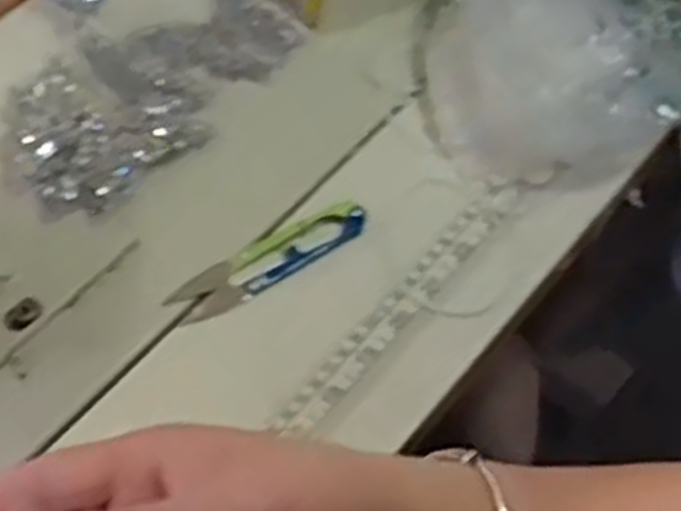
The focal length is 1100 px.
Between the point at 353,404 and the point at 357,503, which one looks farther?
the point at 353,404

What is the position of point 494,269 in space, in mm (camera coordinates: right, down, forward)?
(72, 7, 527)

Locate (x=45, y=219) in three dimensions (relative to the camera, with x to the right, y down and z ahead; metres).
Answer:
(-0.135, -0.016, 0.494)

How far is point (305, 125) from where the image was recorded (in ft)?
1.858

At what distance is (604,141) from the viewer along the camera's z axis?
52.6 cm

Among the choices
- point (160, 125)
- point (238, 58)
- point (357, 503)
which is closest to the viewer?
point (357, 503)

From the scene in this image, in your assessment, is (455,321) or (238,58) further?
(238,58)

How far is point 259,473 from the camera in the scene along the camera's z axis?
1.148 ft

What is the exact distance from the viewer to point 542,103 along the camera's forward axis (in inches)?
20.44

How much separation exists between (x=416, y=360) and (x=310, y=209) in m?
0.088

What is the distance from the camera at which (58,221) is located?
0.495m

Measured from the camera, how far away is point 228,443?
0.356 metres

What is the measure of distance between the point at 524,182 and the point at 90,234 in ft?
0.700

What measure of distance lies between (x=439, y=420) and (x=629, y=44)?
28.3cm

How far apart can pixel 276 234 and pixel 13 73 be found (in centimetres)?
15.7

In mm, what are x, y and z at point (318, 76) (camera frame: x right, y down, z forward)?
(-12, -92, 566)

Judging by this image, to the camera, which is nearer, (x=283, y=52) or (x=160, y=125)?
(x=160, y=125)

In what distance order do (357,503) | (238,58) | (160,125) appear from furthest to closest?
(238,58), (160,125), (357,503)

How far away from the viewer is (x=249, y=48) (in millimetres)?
572

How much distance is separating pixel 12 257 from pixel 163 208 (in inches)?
3.10

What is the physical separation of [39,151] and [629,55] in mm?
303

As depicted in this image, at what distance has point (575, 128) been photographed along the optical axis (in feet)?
1.726

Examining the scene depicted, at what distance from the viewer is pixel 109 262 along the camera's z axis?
504 millimetres
